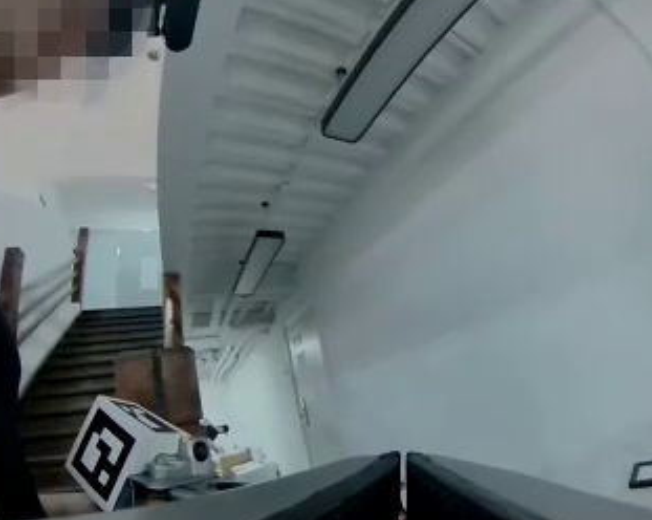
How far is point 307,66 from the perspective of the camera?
59.12 inches

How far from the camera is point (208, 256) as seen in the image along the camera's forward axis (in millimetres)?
3204

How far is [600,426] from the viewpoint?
777mm

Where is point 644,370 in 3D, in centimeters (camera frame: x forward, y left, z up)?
(66.6, -103.5, -34.6)

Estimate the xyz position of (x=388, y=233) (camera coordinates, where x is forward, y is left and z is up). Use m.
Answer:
(2.080, -0.411, 0.179)

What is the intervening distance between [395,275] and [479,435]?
1.10 m

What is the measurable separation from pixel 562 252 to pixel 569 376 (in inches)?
19.55

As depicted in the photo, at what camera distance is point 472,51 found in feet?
4.59

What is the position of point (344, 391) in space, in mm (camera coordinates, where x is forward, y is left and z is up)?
(2663, -136, -1155)

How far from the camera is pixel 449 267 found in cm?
156.8

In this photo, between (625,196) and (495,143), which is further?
(495,143)

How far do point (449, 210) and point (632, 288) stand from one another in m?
0.97

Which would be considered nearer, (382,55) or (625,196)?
(625,196)

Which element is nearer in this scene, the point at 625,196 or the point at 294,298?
the point at 625,196

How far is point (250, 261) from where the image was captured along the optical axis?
2695 mm

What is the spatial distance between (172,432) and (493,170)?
1.51m

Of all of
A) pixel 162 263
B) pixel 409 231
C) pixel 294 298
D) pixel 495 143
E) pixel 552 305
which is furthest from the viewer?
pixel 294 298

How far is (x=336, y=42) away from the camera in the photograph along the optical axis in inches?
54.79

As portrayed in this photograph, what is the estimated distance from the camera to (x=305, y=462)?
377.1 cm

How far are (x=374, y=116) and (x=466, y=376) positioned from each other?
4.412ft

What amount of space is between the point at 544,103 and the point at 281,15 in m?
1.17

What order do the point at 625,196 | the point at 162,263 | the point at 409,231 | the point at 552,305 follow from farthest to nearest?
the point at 162,263 > the point at 409,231 > the point at 552,305 > the point at 625,196

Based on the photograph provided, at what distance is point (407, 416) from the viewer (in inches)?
72.97
